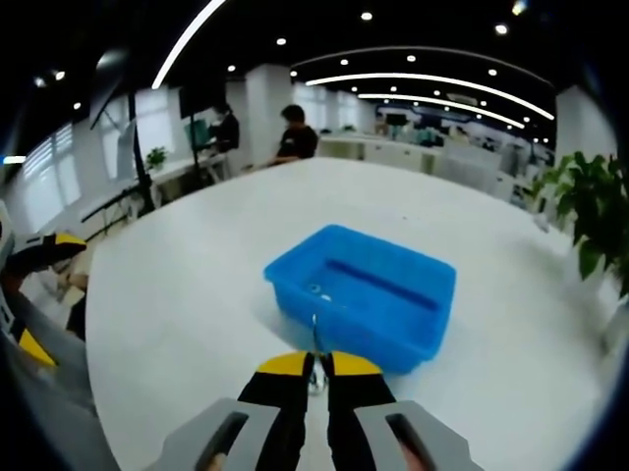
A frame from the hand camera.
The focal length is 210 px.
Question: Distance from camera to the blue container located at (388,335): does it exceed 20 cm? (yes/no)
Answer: No.

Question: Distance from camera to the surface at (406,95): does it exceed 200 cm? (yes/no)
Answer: Yes.

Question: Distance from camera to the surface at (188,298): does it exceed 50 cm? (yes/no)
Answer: No.

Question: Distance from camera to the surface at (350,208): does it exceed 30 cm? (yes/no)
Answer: Yes.

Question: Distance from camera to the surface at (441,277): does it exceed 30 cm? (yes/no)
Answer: No.

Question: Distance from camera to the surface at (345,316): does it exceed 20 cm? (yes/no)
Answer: No.

